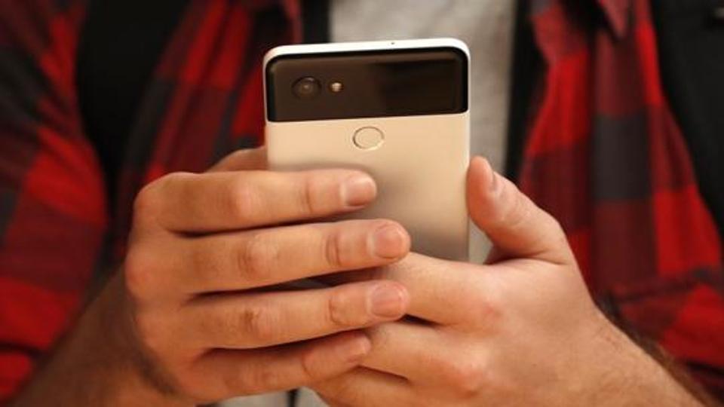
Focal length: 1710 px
the white smartphone at <380, 127> aperture needed ... 0.078 m
the black glass panel at phone top at <367, 84> end-to-end length ... 0.076 m
point-to-point distance the white smartphone at <380, 127>–the black glass panel at phone top at <367, 84> ... 0.018 m
